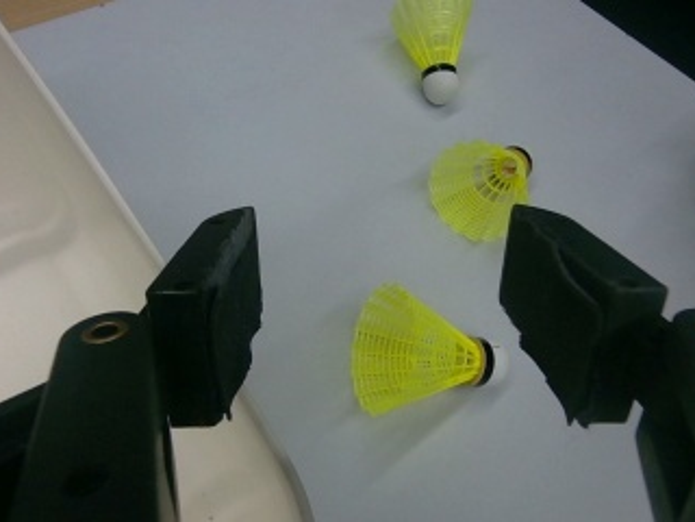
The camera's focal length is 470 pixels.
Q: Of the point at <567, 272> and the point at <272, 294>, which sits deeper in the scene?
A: The point at <272, 294>, it's more distant.
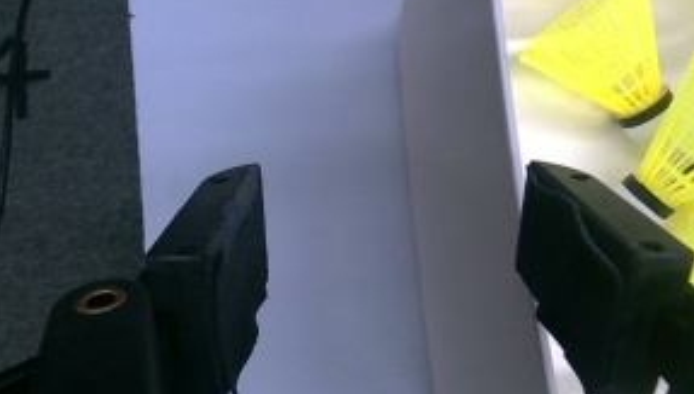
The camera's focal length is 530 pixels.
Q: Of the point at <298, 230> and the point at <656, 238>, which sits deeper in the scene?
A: The point at <298, 230>, it's more distant.
